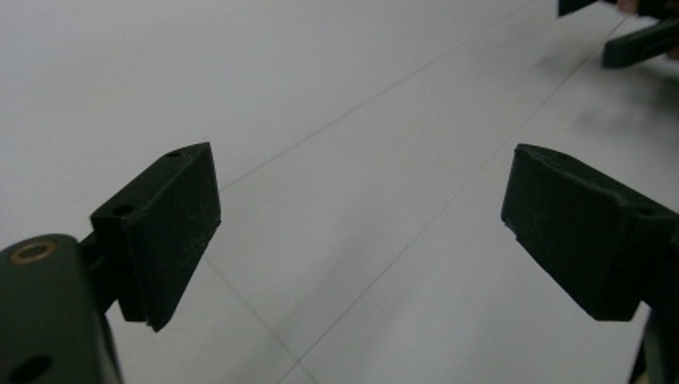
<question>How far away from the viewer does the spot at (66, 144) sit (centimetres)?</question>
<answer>19.4 cm</answer>
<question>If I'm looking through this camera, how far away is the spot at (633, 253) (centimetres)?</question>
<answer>6.4 cm</answer>
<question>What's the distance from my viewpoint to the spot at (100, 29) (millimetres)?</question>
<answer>270 mm</answer>
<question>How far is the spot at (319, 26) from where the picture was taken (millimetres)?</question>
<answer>311 mm</answer>
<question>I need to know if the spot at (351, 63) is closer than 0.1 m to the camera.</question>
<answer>No</answer>
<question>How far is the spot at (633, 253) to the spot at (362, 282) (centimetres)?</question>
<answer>10.9 cm</answer>
